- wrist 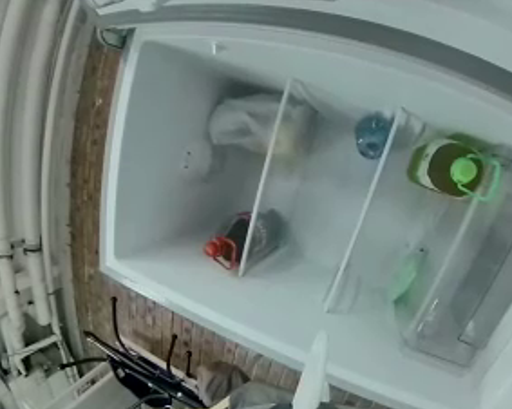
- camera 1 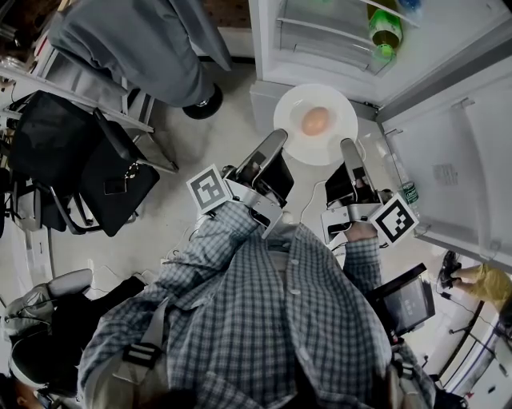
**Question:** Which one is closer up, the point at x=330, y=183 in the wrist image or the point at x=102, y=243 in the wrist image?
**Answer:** the point at x=102, y=243 in the wrist image

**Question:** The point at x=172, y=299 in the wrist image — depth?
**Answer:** Approximately 18.9 inches.

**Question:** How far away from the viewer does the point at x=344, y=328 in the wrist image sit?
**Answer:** 18.5 inches or so.

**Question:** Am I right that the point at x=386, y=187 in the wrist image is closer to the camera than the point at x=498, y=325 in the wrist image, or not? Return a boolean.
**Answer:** False

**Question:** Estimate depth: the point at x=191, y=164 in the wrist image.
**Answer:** It's roughly 26.0 inches from the lens.

